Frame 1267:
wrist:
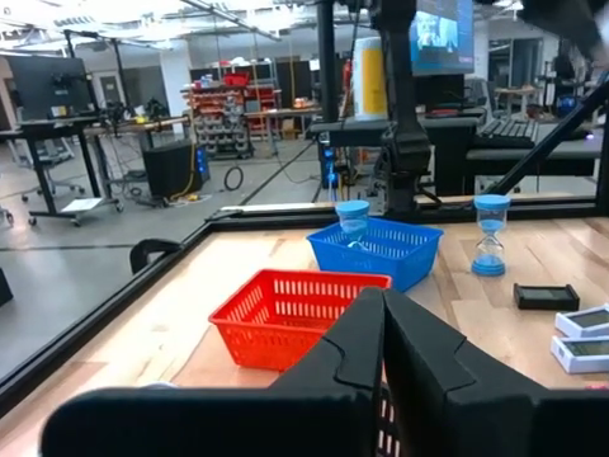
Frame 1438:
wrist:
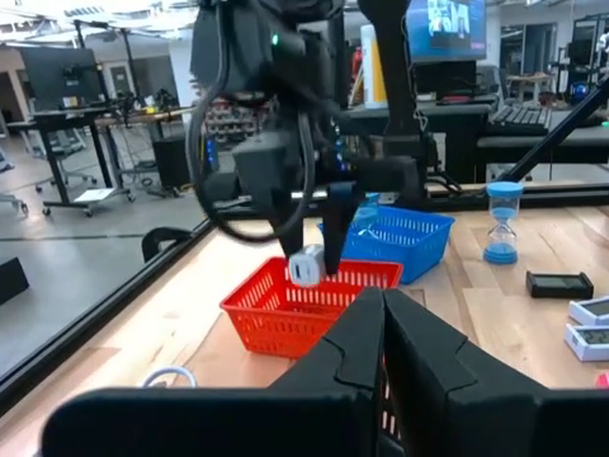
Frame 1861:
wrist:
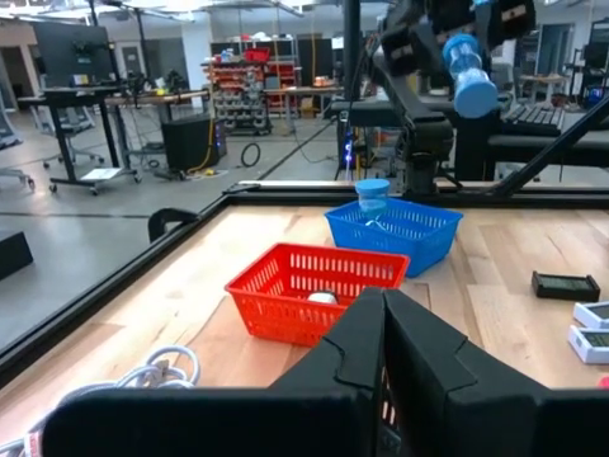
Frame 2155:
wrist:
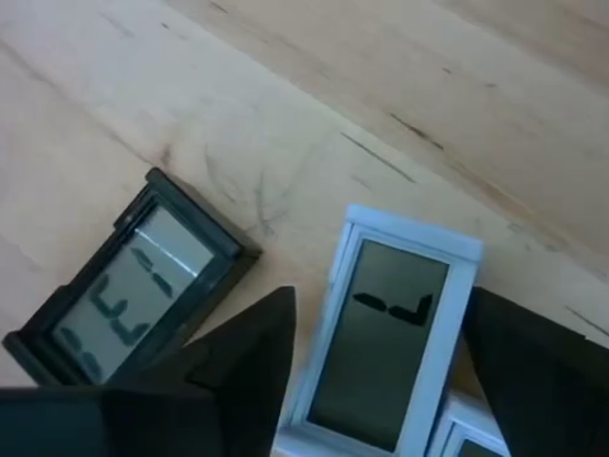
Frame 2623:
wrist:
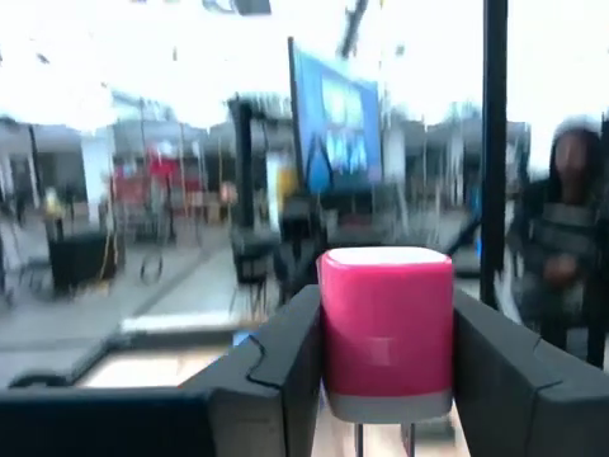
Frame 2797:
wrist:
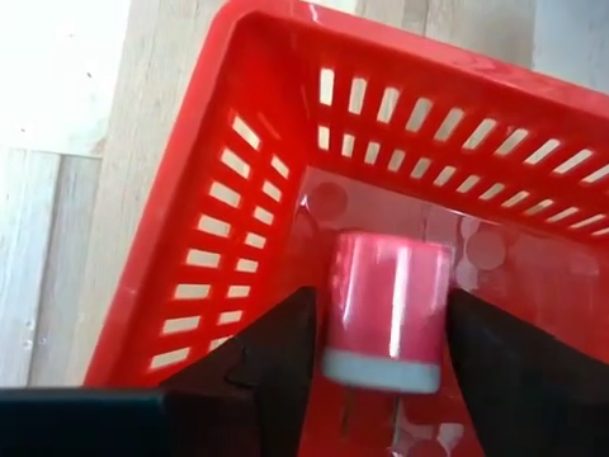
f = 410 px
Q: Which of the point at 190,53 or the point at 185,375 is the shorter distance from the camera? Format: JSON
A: {"value": "point at 185,375"}
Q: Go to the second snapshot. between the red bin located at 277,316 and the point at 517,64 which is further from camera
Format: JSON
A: {"value": "point at 517,64"}
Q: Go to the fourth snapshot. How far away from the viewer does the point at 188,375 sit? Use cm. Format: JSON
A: {"value_cm": 6.3}
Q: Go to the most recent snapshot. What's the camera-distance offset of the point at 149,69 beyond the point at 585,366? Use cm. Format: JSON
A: {"value_cm": 14.5}
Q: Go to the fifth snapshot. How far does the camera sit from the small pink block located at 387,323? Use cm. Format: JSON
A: {"value_cm": 8.4}
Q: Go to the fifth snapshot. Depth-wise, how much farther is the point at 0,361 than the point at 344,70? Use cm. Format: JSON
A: {"value_cm": 121.3}
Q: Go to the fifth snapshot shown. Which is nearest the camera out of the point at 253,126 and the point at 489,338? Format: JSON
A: {"value": "point at 489,338"}
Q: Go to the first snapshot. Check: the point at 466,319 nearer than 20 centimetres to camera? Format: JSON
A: {"value": false}
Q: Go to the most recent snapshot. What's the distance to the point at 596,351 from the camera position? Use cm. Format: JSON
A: {"value_cm": 15.7}
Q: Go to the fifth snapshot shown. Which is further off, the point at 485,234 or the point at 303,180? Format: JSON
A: {"value": "point at 303,180"}
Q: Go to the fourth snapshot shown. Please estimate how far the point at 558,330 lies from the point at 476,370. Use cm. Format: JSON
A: {"value_cm": 2.7}
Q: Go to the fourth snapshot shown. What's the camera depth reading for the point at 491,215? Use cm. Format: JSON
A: {"value_cm": 11.4}
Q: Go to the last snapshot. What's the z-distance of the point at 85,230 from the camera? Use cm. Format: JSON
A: {"value_cm": 19.3}
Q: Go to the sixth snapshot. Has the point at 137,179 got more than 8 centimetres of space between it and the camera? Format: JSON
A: {"value": true}
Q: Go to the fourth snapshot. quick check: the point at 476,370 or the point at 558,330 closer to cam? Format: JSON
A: {"value": "point at 558,330"}
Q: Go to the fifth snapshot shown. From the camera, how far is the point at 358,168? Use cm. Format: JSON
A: {"value_cm": 140.4}
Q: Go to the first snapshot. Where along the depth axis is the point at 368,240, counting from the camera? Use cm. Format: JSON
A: {"value_cm": 62.8}
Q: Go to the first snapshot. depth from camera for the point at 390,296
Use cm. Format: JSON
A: {"value_cm": 9.7}
